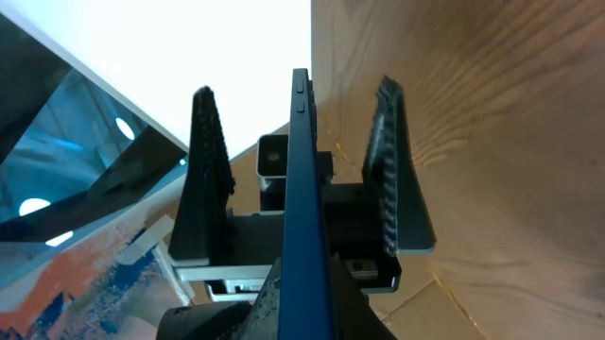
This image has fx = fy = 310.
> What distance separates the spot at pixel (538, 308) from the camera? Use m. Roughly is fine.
0.47 meters.
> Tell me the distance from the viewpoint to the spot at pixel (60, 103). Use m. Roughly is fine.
0.45 meters.
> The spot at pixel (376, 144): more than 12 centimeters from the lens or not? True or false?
True.
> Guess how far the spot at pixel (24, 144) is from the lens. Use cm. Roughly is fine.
49 centimeters.
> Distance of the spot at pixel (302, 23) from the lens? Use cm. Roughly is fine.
57 centimeters.
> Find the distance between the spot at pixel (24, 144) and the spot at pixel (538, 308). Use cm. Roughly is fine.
85 centimeters.
